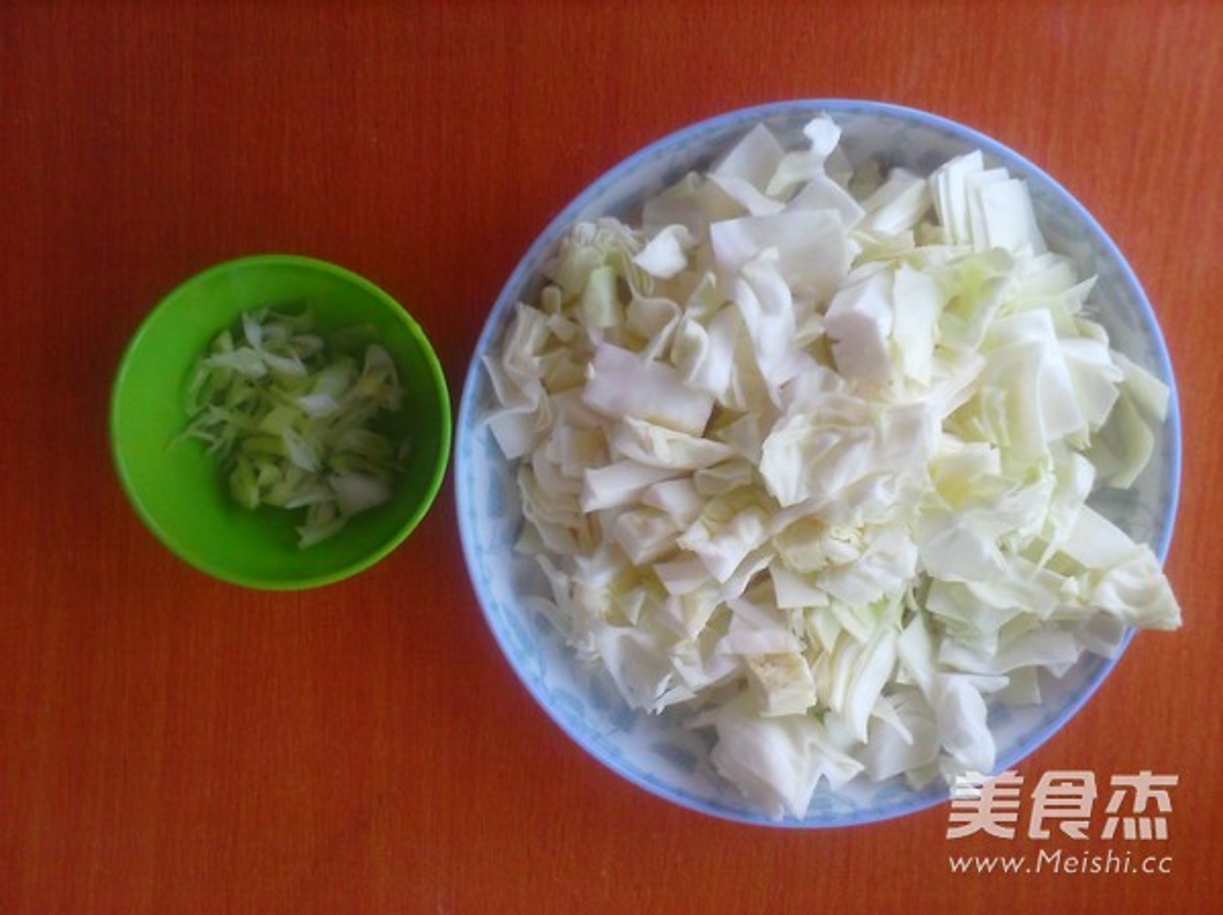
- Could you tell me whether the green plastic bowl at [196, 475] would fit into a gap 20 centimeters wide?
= yes
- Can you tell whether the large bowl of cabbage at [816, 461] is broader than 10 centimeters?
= yes
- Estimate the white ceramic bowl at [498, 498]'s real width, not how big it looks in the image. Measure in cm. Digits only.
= 22.4
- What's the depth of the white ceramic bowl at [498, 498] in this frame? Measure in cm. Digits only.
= 50.9
